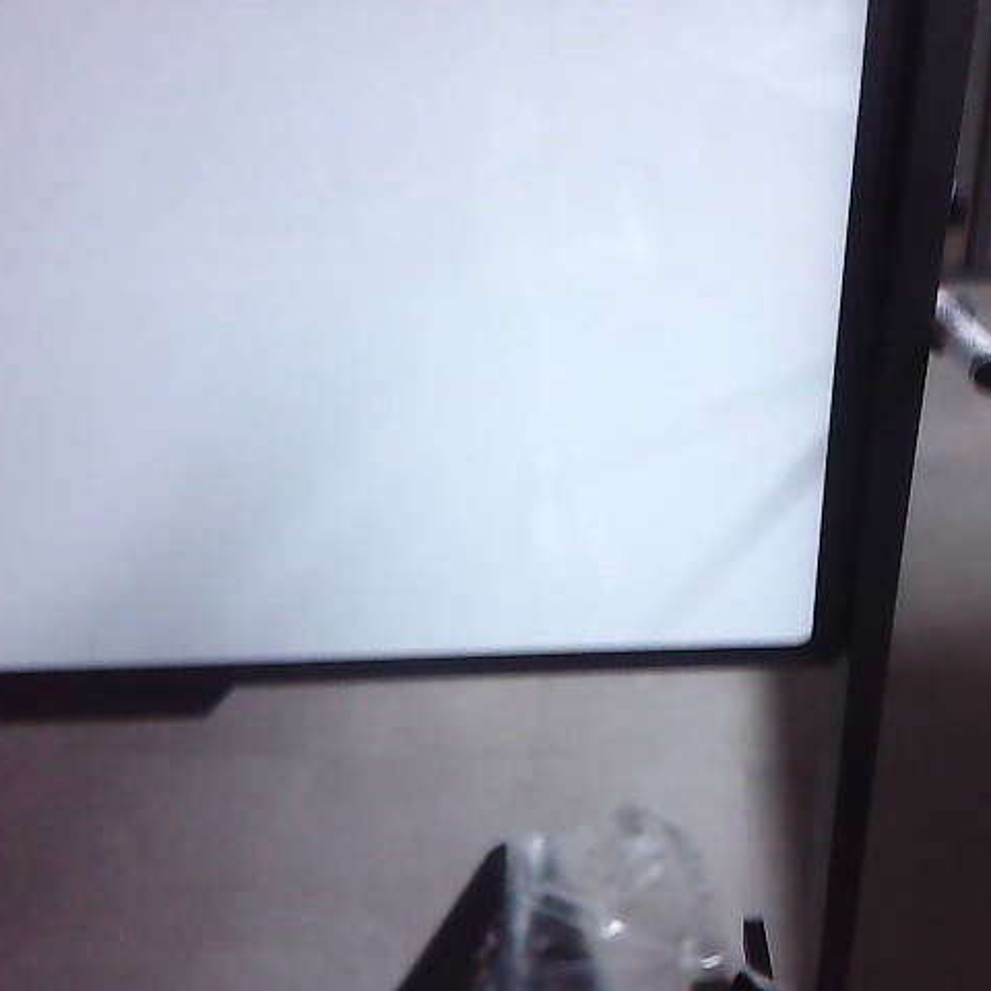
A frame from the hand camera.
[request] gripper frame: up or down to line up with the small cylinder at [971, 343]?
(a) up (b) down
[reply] b
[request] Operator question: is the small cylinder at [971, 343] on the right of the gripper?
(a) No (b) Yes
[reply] b
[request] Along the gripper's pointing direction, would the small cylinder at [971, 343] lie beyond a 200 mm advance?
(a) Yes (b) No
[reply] a
